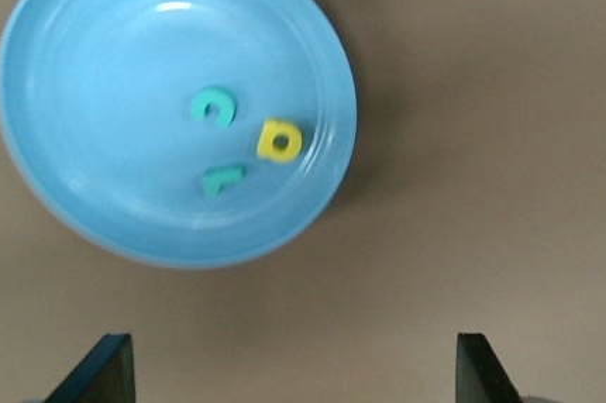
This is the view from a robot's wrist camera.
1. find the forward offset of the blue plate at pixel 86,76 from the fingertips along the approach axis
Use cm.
Approx. 15.5 centimeters.
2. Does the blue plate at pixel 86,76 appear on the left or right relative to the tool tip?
Left.
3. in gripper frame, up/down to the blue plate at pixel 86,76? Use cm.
8.4 centimeters up.
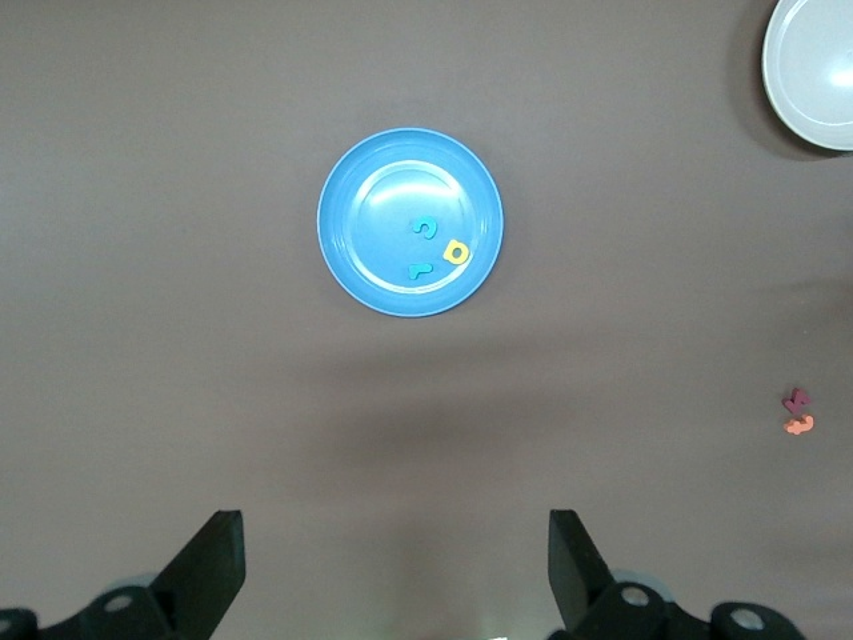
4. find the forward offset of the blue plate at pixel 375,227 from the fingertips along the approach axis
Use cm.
Approx. 41.5 centimeters.
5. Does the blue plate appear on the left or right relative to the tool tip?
Left.
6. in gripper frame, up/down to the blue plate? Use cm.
13.4 centimeters up.
